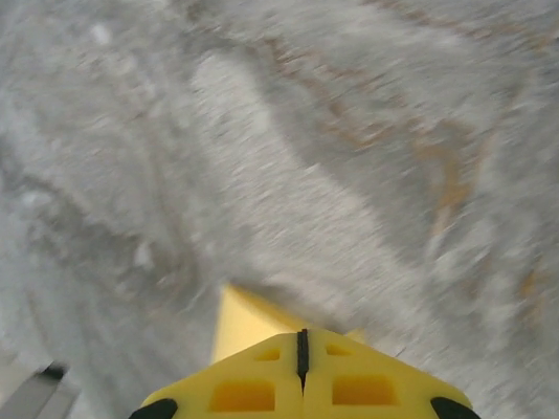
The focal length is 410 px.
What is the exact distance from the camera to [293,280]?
18.1 centimetres

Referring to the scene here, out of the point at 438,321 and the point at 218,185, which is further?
the point at 218,185

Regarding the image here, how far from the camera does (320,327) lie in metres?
0.170

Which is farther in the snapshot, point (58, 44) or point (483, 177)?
point (58, 44)

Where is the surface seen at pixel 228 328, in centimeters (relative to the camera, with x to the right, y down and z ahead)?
(-2.5, 5.8, 20.3)

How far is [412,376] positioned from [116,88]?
0.956ft

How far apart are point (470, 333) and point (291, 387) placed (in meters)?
0.087

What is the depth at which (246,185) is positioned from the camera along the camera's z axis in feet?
0.662

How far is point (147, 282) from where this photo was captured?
264mm

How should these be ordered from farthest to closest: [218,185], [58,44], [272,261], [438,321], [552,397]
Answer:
[58,44]
[218,185]
[272,261]
[438,321]
[552,397]

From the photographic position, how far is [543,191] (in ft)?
0.379

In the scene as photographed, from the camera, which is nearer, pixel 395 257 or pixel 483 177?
pixel 483 177

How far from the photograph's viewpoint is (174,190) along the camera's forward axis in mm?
245

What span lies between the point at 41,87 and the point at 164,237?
0.862 ft

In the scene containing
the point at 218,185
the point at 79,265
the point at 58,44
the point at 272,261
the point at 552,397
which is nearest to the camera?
the point at 552,397

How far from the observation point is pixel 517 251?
12.0 centimetres

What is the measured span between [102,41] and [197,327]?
232 mm

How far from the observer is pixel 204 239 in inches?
8.82

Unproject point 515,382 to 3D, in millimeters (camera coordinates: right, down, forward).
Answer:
(71, 52, 120)

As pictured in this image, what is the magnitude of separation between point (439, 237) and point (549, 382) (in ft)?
0.170

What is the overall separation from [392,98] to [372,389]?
109 mm

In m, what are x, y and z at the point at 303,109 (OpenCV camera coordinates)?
(0.010, -0.044, 0.178)

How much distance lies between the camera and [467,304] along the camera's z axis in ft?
0.427
